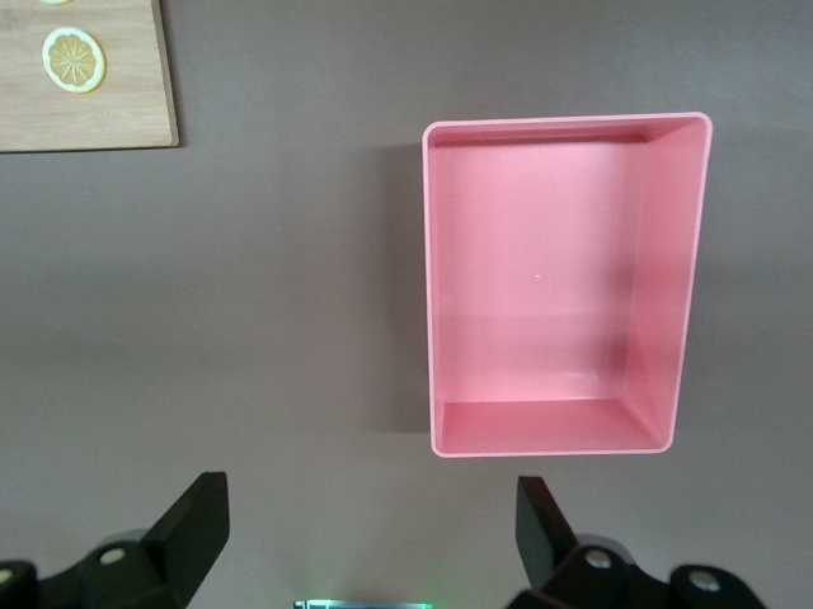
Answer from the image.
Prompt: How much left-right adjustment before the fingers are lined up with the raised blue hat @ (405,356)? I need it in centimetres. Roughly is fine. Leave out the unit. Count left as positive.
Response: raised blue hat not visible

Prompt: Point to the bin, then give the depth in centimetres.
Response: (562,283), 55 cm

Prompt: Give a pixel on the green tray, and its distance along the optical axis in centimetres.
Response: green tray not visible

